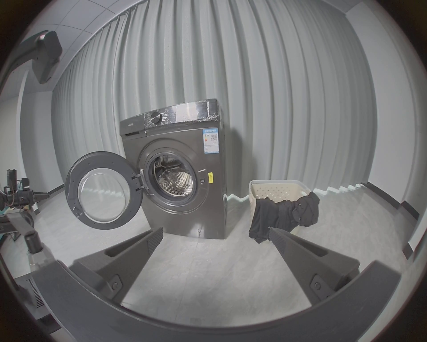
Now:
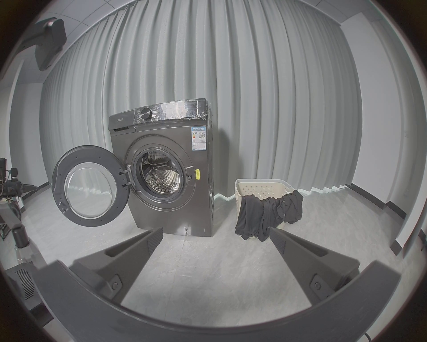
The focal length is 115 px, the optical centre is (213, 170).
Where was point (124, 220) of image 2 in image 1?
[139, 222]
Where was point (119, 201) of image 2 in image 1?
[133, 204]
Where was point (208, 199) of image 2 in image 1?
[221, 201]
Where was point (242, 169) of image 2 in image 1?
[256, 169]
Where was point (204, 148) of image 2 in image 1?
[217, 151]
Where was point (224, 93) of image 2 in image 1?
[235, 92]
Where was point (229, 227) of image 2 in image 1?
[243, 230]
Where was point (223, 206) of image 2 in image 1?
[237, 208]
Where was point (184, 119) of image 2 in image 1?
[195, 121]
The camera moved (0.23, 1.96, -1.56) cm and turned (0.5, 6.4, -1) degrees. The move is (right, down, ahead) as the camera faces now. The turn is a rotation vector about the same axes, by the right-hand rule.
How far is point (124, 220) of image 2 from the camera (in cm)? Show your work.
In image 1: (139, 222)
Lens distortion: too large to triangulate
Depth ≈ 83.7 cm
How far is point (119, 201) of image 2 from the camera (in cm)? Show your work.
In image 1: (133, 204)
Lens distortion: too large to triangulate
Depth ≈ 55.5 cm
